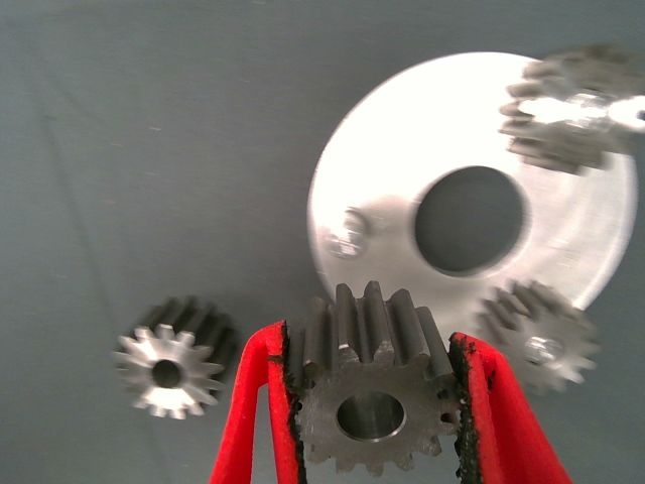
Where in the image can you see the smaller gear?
[371,393]

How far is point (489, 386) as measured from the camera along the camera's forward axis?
0.08 metres

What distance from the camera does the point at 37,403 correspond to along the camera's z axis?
0.23 metres

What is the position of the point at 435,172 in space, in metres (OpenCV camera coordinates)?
(0.046, -0.032, 0.168)

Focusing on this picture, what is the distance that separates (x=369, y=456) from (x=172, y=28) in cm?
17.2

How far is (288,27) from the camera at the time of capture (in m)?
0.16

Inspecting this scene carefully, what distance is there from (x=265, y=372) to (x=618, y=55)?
15.1cm

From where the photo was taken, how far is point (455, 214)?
7.17 inches

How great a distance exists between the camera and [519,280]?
18.5 cm

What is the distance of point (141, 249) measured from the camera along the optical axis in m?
0.19

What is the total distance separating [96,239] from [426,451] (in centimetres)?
17.9

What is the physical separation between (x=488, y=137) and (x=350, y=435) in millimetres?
131

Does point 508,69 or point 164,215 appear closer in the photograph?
point 508,69

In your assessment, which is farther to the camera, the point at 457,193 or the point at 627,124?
the point at 457,193

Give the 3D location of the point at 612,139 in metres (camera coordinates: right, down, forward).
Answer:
(0.097, -0.037, 0.134)

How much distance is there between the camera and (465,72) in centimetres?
15.4

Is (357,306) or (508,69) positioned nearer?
(357,306)

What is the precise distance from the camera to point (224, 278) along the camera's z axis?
197 millimetres
